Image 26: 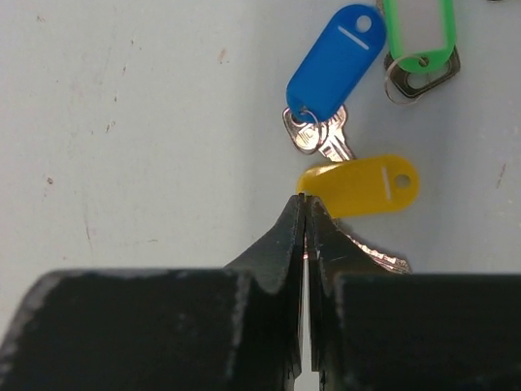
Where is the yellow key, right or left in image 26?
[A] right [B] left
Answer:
A
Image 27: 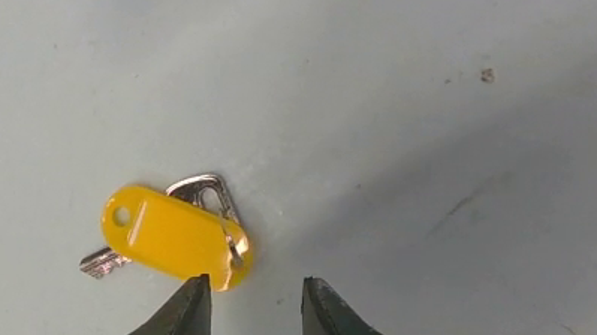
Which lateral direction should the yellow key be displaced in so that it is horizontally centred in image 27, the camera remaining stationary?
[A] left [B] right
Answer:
B
